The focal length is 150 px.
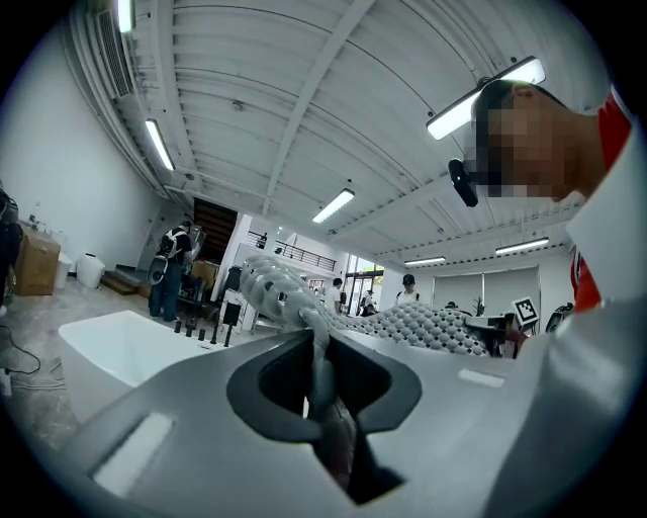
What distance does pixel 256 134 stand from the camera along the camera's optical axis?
234.2cm

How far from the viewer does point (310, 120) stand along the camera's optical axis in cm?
204.6

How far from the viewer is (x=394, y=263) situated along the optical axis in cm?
453.9

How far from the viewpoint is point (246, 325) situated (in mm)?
3150

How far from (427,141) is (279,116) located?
245.1cm

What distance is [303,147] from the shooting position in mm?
2558

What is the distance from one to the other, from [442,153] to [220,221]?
5338mm

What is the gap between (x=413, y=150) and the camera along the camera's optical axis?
2.046 metres

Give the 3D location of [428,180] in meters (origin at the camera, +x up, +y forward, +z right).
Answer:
(1.576, 2.575, 2.204)

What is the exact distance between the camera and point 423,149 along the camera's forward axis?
6.395 feet

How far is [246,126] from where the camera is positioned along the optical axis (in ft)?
7.234

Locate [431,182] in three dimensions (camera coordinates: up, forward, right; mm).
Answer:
(1514, 2529, 2236)

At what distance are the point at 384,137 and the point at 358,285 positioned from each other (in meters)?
3.511

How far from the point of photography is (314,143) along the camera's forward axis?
2460 millimetres

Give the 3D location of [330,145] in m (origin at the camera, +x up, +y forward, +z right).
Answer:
(2.064, 2.447, 0.168)
